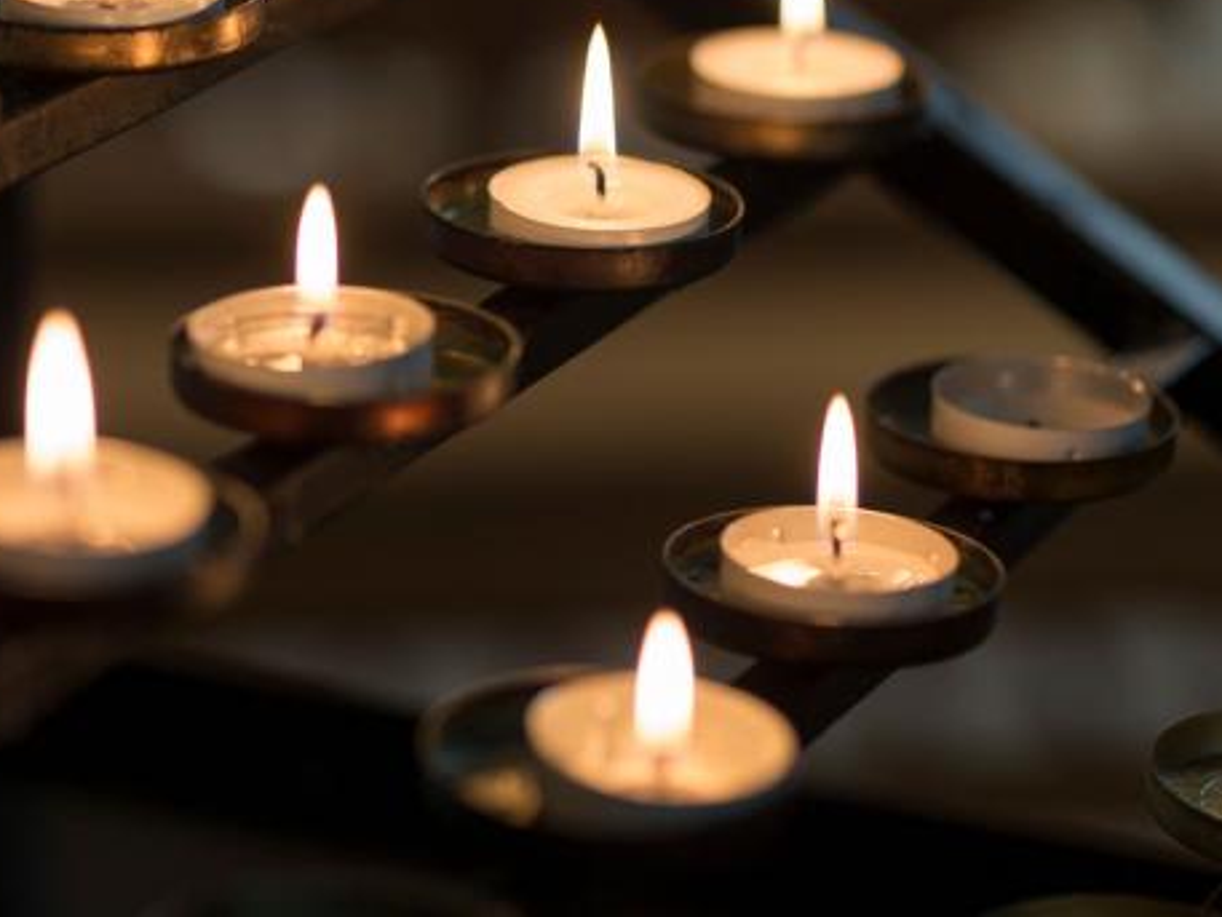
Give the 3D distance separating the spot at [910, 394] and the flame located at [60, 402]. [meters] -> 0.225 m
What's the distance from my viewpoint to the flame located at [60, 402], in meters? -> 0.792 m
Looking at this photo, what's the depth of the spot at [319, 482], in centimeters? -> 82.9 cm
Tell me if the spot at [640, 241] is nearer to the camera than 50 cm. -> no
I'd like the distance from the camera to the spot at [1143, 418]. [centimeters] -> 94.7 cm
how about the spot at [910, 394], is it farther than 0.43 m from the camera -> yes
